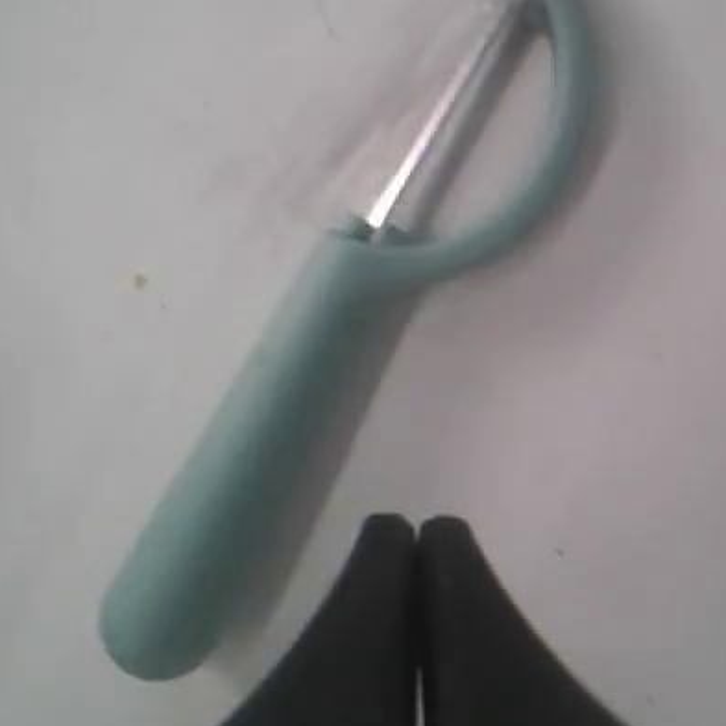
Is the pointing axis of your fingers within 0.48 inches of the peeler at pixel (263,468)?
No

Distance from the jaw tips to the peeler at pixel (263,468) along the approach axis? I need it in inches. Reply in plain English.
About 2.4 inches, forward only.

